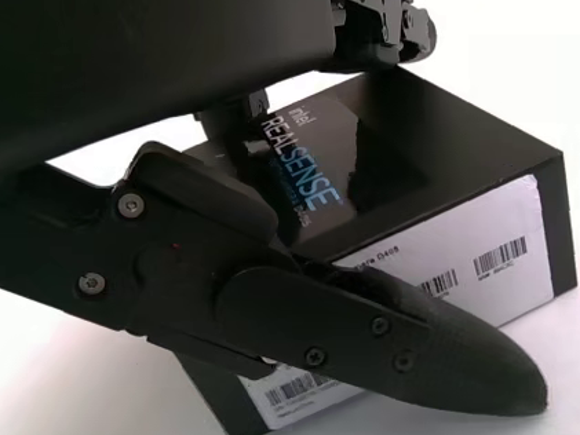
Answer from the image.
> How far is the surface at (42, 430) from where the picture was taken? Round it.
Depth: 7 inches.
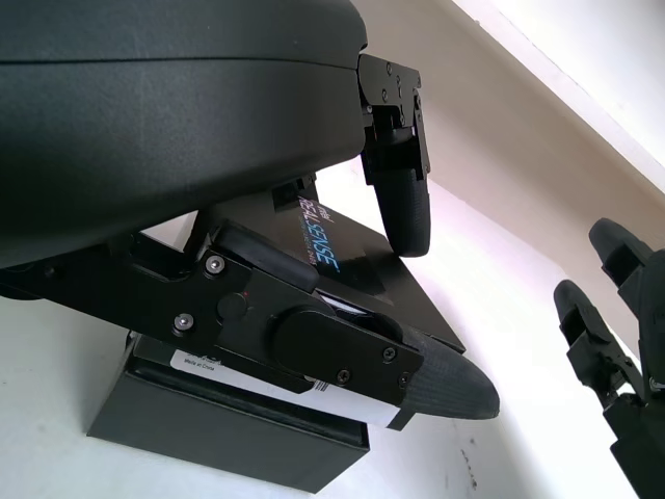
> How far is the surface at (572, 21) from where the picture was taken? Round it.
Depth: 25 inches.
